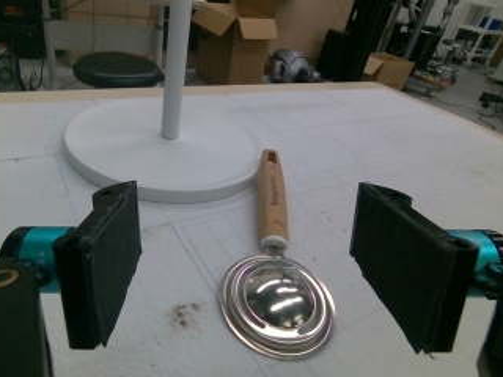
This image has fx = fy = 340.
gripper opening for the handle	21mm
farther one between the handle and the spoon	the handle
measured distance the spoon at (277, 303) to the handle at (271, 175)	124mm
